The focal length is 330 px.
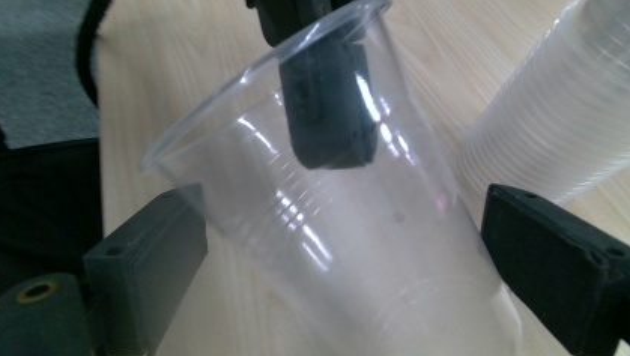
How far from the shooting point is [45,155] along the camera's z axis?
34.7 centimetres

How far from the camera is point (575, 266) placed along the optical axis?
0.067 metres

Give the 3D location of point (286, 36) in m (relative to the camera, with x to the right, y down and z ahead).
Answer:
(-0.008, -0.041, 0.094)

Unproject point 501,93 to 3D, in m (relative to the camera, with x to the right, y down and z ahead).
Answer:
(0.103, -0.046, 0.180)

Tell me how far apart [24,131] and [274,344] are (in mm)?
1157

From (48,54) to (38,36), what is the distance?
0.358 feet

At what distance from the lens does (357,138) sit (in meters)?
0.102

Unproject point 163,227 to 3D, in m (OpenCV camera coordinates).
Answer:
(-0.034, 0.011, 0.074)

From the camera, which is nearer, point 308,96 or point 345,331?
point 308,96

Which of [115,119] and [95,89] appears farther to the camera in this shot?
[95,89]

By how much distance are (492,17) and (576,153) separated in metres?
0.228

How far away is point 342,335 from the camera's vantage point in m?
0.151

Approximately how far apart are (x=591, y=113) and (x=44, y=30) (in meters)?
1.563

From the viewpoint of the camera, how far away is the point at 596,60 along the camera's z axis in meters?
0.129

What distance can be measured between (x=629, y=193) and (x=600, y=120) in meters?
0.125

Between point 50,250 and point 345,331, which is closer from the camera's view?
point 345,331

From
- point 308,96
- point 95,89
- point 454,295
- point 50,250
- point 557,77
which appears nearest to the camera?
point 308,96

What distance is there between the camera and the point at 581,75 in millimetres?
134

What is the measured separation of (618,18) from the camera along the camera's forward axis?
4.81 inches

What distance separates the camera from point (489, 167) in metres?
0.187

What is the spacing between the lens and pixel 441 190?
0.648ft

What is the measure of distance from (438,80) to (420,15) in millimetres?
90

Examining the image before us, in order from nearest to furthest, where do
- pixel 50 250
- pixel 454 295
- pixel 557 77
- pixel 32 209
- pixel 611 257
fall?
1. pixel 611 257
2. pixel 557 77
3. pixel 454 295
4. pixel 50 250
5. pixel 32 209
